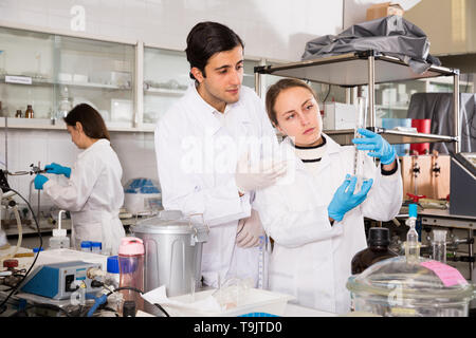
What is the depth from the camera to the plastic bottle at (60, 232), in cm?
224.2
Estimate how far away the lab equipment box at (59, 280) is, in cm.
136.7
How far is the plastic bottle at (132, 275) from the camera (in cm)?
129.2
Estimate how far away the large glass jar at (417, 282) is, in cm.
96.6
